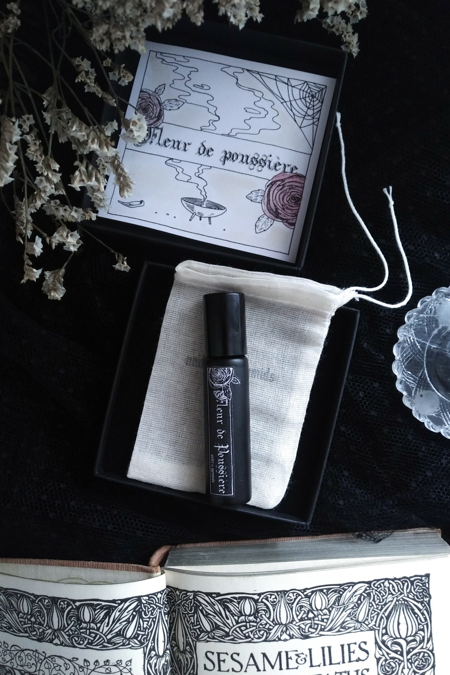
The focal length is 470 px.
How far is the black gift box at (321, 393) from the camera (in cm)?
22.1
